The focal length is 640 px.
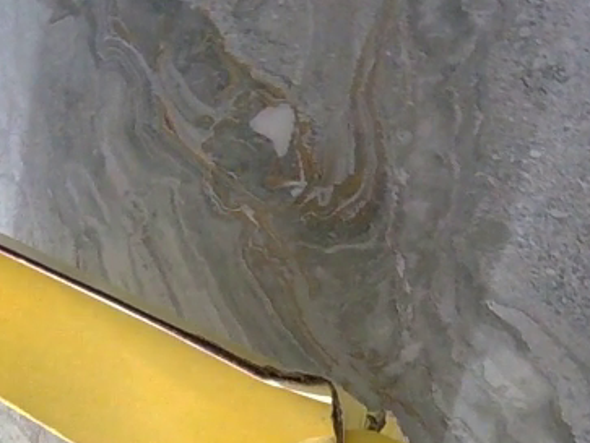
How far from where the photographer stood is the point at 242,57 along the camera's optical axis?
272 millimetres

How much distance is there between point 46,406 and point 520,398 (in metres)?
0.16

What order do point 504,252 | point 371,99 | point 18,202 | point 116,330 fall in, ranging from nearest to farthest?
1. point 116,330
2. point 504,252
3. point 371,99
4. point 18,202

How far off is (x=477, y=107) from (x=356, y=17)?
63 mm

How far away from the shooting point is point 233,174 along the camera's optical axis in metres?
0.27

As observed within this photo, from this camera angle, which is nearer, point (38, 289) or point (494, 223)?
point (38, 289)

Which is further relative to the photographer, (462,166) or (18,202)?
(18,202)

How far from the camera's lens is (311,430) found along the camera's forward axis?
0.332ft

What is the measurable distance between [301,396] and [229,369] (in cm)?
1.3

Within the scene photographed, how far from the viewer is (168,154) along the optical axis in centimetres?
27.9

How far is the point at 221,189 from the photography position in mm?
268

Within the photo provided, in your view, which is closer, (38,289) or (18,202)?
(38,289)

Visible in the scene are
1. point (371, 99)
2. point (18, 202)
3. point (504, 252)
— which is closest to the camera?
point (504, 252)

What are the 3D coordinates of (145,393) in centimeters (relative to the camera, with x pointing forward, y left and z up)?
(11.1, 2.6, -3.0)

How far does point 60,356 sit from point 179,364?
0.03 meters

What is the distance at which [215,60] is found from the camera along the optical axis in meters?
0.28

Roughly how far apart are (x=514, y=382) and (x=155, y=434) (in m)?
0.15

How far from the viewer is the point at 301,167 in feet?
0.84

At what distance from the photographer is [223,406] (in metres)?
0.11

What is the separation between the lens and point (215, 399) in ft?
0.35

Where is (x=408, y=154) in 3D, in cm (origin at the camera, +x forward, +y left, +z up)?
(23.9, -4.3, 2.5)

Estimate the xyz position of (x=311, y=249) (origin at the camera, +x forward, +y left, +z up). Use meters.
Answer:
(0.249, -0.007, -0.011)

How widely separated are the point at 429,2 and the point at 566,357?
14.1 cm
